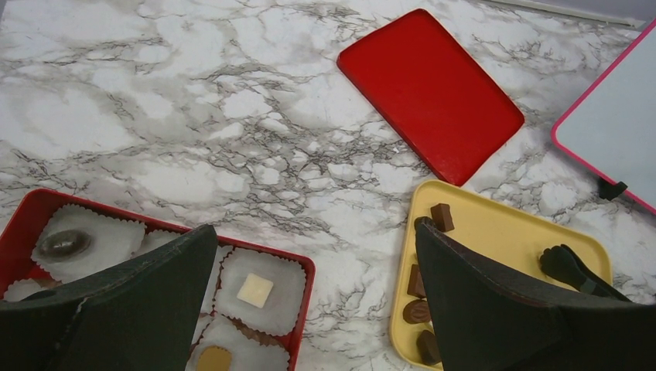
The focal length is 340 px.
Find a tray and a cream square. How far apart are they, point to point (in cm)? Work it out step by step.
Tray: at (442, 103), depth ≈ 49.2 cm
Cream square: at (254, 293), depth ≈ 32.6 cm
Offset across the image ≈ 33.0 cm
Depth offset = 49.2 - 32.6 = 16.6 cm
Total distance = √(offset across the image² + depth offset²) = √(33.0² + 16.6²) = 36.9 cm
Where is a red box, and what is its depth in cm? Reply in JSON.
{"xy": [42, 201], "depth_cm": 28.3}
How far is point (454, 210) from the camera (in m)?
0.437
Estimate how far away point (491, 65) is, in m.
0.555
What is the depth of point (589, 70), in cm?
62.2
